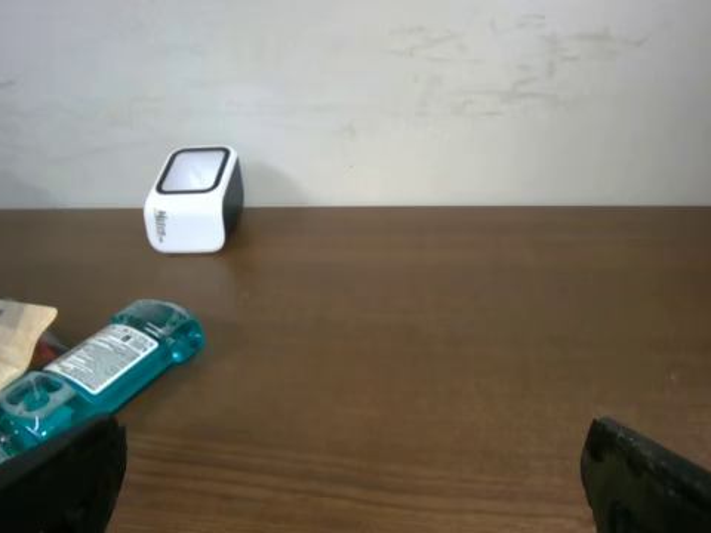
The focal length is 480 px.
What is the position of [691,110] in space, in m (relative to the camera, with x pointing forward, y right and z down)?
(0.531, 0.372, -0.173)

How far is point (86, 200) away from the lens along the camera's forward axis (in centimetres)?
68.8

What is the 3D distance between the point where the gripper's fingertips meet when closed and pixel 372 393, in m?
0.253

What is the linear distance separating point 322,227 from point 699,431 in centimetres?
41.4

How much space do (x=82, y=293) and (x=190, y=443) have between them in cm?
25.6

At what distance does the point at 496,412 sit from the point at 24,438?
0.965ft

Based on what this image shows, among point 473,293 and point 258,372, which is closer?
point 258,372

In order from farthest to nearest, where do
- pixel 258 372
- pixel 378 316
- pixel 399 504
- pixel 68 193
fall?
1. pixel 68 193
2. pixel 378 316
3. pixel 258 372
4. pixel 399 504

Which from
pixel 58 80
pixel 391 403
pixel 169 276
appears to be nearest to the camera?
pixel 391 403

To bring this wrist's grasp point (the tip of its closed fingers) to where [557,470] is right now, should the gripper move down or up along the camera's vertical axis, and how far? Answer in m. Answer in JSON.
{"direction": "down", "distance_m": 0.084}

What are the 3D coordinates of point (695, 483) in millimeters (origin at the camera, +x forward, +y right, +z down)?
(67, 47, 30)

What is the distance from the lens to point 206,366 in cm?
37.5

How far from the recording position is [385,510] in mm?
263

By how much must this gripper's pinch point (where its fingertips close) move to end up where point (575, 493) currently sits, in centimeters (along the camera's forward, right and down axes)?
(17.0, 12.3, 9.1)

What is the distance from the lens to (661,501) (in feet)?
0.235

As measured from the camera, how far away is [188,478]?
287 millimetres

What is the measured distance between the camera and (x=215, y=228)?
526mm

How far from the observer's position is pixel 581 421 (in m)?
0.309

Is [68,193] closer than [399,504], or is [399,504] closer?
[399,504]

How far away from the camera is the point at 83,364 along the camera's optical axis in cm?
32.5

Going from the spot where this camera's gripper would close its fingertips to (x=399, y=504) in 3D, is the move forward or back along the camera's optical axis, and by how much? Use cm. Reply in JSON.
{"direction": "forward", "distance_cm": 17.1}

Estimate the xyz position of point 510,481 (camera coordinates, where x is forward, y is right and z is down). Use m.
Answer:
(0.274, 0.088, 0.123)

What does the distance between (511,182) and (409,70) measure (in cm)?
18.6

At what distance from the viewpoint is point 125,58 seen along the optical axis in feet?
1.906

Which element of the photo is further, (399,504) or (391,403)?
(391,403)

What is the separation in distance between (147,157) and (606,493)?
2.201ft

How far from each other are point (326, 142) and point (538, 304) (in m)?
0.327
